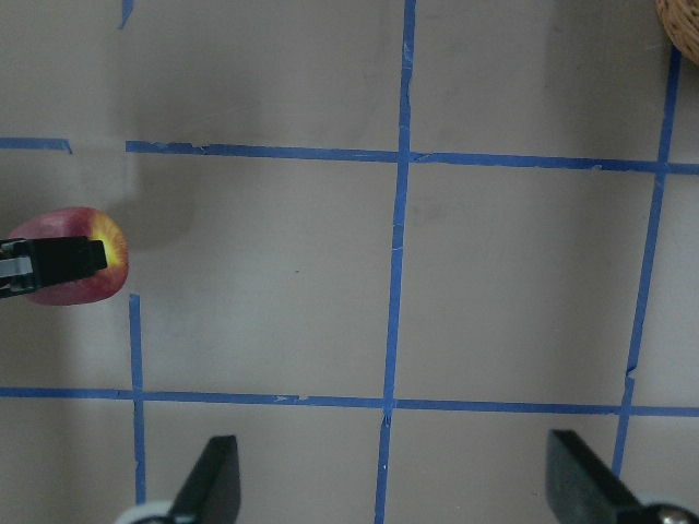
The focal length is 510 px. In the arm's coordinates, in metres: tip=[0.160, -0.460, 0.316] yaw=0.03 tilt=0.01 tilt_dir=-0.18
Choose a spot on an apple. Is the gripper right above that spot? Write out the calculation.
Apple: pixel (89, 223)
Where the gripper would land: (362, 284)
Offset right in the image: about -0.206 m
Offset up in the image: about 0.067 m
Image right, in the arm's axes = (cos(yaw), sin(yaw)) = (cos(0.03), sin(0.03)) = (1.000, 0.030)
Image up, in the arm's axes = (-sin(yaw), cos(yaw)) = (-0.030, 1.000)
Move = offset right * image right + offset up * image up = -0.206 * (1.000, 0.030) + 0.067 * (-0.030, 1.000) = (-0.208, 0.061) m
New position = tip + move = (0.160, -0.460) + (-0.208, 0.061) = (-0.048, -0.399) m
Distance to move = sqrt((-0.208)^2 + 0.061^2) = 0.217 m
Lined up (within 0.02 m)? 0.217 >= 0.02, so no
